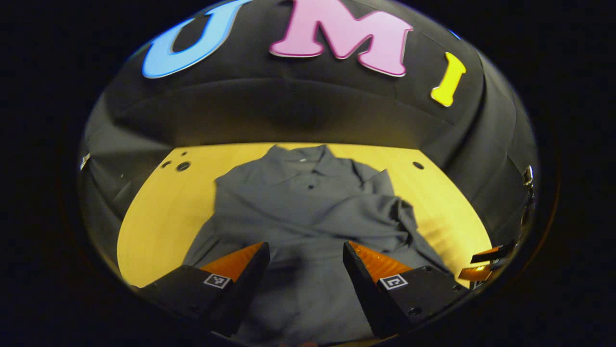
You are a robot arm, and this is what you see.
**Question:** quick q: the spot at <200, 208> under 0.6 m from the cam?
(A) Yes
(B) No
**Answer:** (A)

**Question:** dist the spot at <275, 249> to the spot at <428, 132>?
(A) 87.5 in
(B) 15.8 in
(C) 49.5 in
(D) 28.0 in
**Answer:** (D)

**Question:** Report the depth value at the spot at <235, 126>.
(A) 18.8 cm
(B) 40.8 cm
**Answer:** (B)

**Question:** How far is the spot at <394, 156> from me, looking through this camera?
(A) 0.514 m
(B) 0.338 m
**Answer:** (A)

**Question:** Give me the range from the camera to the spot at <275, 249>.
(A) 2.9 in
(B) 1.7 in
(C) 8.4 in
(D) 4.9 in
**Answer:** (C)

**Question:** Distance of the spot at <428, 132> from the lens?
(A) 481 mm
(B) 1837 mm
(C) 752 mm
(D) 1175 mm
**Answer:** (A)

